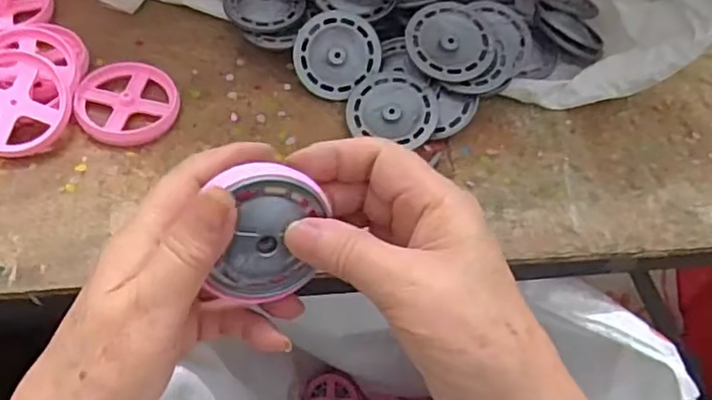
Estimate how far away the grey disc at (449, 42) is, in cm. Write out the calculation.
Opposite edges: (405, 41), (494, 41)
Actual size ≈ 5.9 cm
Size in pixels = 494 - 405 = 89 px
Focal length ≈ 620 px
Distance from the camera = focal length · actual size / size in pixels = 620 · 5.9 / 89 = 41.1 cm
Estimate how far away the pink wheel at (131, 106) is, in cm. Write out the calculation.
Opposite edges: (73, 104), (180, 104)
Actual size ≈ 7.0 cm
Size in pixels = 180 - 73 = 107 px
Distance from the camera = focal length · actual size / size in pixels = 620 · 7.0 / 107 = 40.6 cm
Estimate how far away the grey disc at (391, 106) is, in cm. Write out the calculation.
Opposite edges: (345, 110), (438, 110)
Actual size ≈ 6.1 cm
Size in pixels = 438 - 345 = 93 px
Distance from the camera = focal length · actual size / size in pixels = 620 · 6.1 / 93 = 40.7 cm
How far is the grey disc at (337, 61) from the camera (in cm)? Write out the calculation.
Opposite edges: (337, 10), (337, 101)
Actual size ≈ 6.1 cm
Size in pixels = 101 - 10 = 91 px
Distance from the camera = focal length · actual size / size in pixels = 620 · 6.1 / 91 = 41.6 cm
